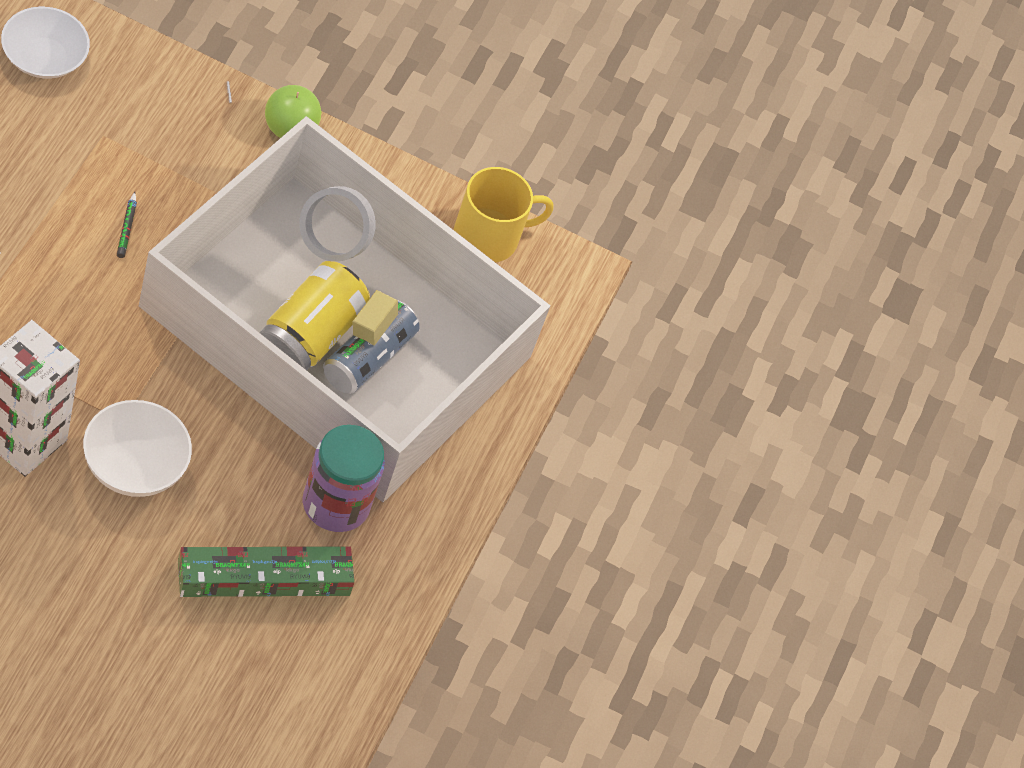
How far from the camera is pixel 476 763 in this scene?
14.951ft

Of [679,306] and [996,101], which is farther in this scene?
[996,101]

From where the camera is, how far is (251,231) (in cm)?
390.0

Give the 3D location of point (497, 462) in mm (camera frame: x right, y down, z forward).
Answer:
(-18, 98, 3797)

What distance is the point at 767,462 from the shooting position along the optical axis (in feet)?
16.244

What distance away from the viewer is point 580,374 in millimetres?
4968

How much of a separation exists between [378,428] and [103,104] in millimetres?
644

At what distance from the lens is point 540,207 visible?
16.836 feet

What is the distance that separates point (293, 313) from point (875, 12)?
208.1cm

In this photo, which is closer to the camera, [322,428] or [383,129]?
[322,428]

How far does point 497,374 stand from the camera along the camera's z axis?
379.4cm

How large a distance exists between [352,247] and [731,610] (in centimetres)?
115.7

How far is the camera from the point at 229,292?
3844mm

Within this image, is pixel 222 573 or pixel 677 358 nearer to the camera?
pixel 222 573

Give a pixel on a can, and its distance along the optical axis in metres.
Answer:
(368,356), 3.776 metres

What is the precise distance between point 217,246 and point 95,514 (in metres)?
0.423

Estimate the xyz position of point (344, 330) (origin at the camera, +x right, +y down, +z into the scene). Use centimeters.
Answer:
(-20.8, -6.6, 378.5)

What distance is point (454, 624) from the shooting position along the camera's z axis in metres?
4.675

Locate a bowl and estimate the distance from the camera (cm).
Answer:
(45,42), 399.4 cm
